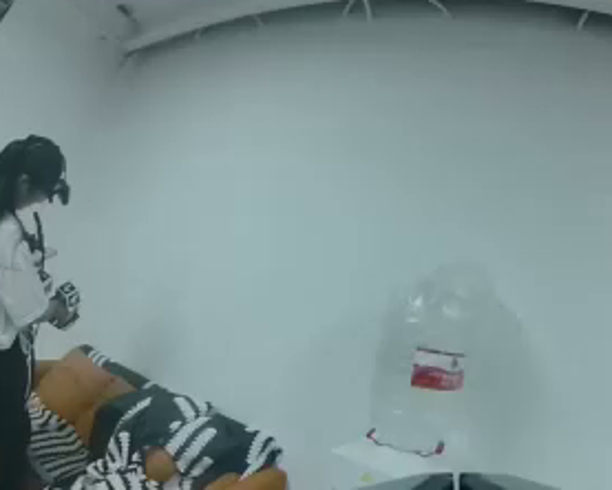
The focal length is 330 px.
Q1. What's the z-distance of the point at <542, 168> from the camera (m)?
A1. 1.009 metres

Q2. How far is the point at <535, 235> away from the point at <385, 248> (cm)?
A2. 55.7 centimetres

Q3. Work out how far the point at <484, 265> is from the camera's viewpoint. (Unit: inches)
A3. 40.7 inches

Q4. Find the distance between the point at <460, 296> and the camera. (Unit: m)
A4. 0.805 metres

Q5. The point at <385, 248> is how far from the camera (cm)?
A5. 124.3 centimetres

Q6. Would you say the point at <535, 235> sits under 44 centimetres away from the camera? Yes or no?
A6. No

